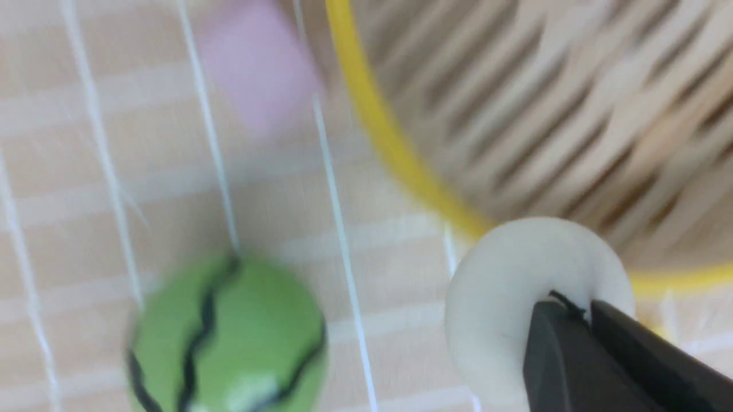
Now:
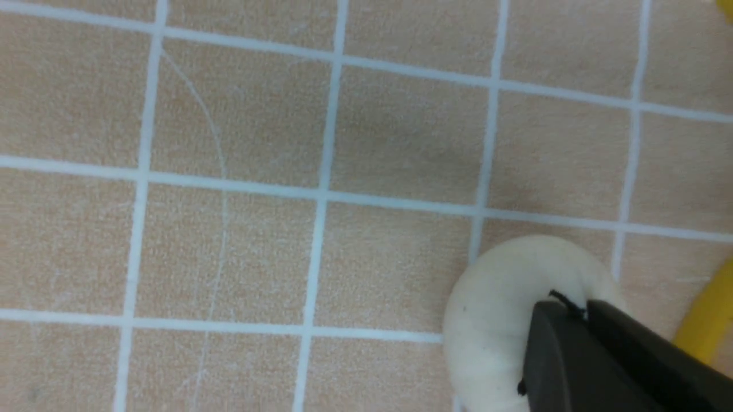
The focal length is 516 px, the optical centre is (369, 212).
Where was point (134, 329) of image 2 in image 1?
out of view
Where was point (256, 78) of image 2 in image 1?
out of view
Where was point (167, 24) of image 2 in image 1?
out of view
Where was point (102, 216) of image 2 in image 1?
out of view
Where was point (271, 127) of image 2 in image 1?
out of view
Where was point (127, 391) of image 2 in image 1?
out of view
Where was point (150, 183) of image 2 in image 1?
out of view
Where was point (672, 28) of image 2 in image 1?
out of view
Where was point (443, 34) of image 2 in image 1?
out of view
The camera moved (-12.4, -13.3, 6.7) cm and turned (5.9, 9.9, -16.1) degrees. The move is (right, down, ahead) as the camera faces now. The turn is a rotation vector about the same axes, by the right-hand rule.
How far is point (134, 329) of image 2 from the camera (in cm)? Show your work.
In image 1: out of view, so can't triangulate
Estimated depth ~ 14.4 cm
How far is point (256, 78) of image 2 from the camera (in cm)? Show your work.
In image 1: out of view, so can't triangulate
Estimated depth ~ 14.9 cm
